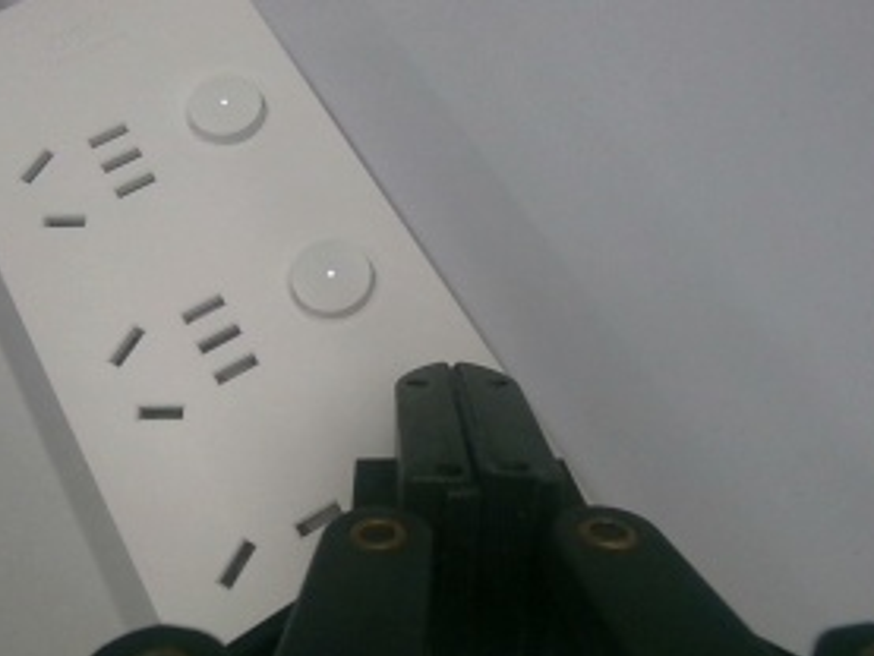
viewer distance to the button at <228, 105> - 13.0 cm
grip width for the button at <228, 105> - 1.5 cm
